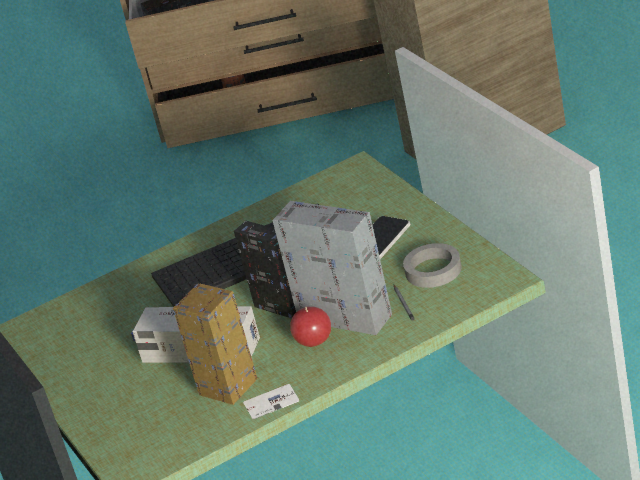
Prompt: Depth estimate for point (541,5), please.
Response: 15.0 feet.

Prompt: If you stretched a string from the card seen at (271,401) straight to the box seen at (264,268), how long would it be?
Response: 0.9 feet.

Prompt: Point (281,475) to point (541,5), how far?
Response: 4.8 feet.

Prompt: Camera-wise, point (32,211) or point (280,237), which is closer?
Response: Point (280,237).

